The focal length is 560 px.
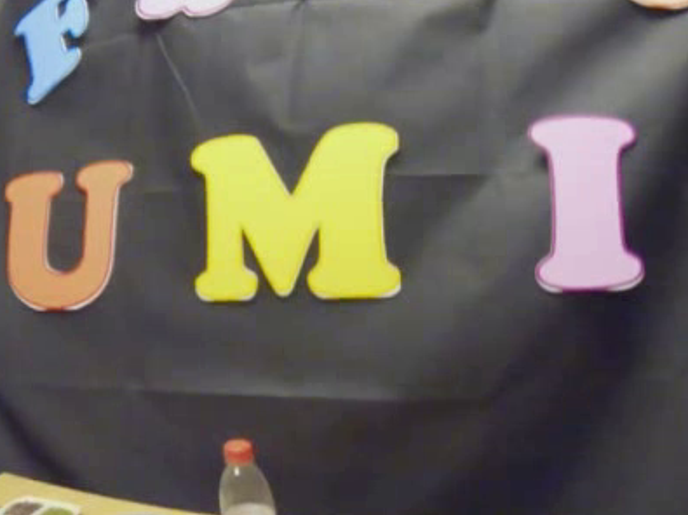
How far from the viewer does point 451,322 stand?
852 mm

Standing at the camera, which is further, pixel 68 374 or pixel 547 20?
pixel 68 374

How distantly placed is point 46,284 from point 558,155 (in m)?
0.993

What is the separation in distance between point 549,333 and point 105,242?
32.56 inches

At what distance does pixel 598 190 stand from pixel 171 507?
3.282ft

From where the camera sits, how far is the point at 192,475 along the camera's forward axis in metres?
0.943

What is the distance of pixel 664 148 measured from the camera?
751 millimetres

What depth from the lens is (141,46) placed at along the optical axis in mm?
1014

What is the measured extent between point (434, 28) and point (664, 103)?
1.328ft

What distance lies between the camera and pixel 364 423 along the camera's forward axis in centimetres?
87.7

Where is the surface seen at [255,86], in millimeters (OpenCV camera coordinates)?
(-173, -350, 953)

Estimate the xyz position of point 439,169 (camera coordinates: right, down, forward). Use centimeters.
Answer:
(14.5, -16.1, 87.2)

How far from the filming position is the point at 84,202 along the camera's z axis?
3.384ft

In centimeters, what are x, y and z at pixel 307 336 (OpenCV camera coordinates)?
(-6.2, 14.6, 91.7)

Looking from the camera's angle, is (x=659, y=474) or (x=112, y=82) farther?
(x=112, y=82)

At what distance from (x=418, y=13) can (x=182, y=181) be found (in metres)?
0.526

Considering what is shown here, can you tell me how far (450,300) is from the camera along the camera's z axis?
2.808ft

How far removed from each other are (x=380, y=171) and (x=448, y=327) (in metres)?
0.307

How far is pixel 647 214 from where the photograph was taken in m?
0.765

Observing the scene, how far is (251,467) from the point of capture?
58.5cm

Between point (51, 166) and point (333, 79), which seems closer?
point (333, 79)
